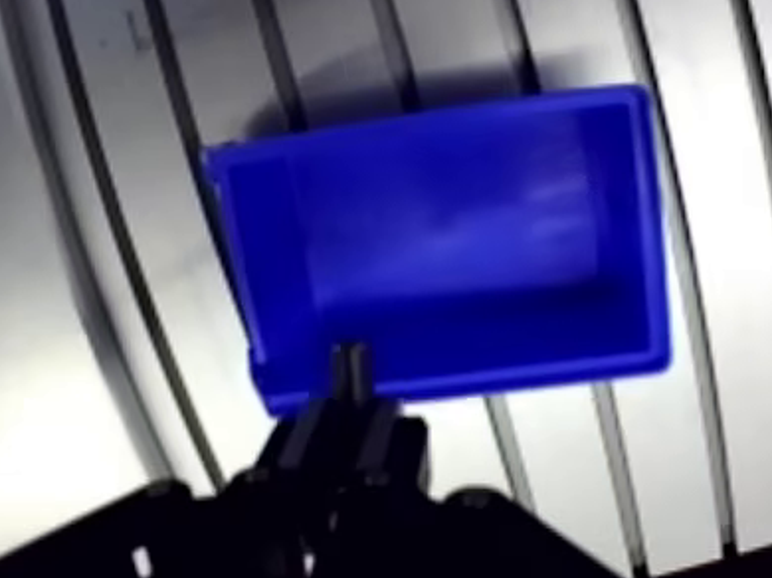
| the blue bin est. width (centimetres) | 10 |
